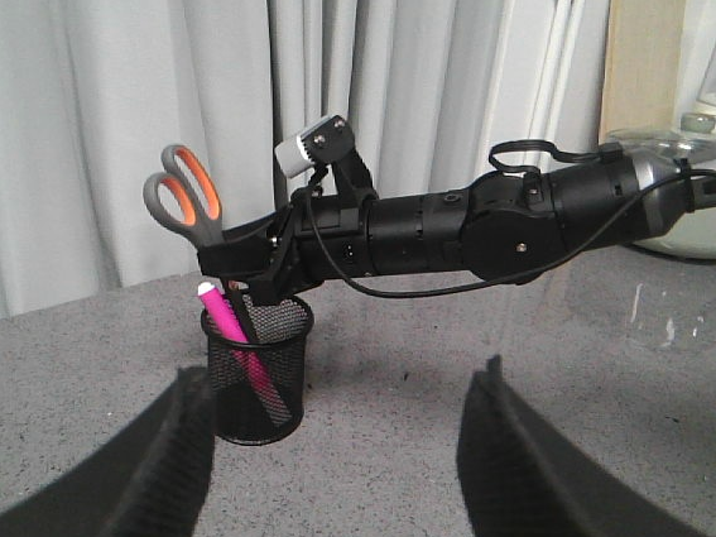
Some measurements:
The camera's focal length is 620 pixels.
Of the surface at (x=443, y=317) and the surface at (x=43, y=479), nearest the camera position is the surface at (x=43, y=479).
In the real scene, the surface at (x=245, y=399) and the surface at (x=466, y=306) are separated by 330 mm, point to point.
Of the surface at (x=4, y=325) and the surface at (x=466, y=306), the lower depth value goes to the surface at (x=4, y=325).
The z-distance from the camera to the surface at (x=245, y=399) is 494 mm.
The depth at the surface at (x=245, y=204) is 812 mm.
The distance separating the surface at (x=443, y=317) and the surface at (x=43, y=479) is roughly 422 mm.
Seen from the camera, the surface at (x=413, y=101) lies at a depth of 904 mm.
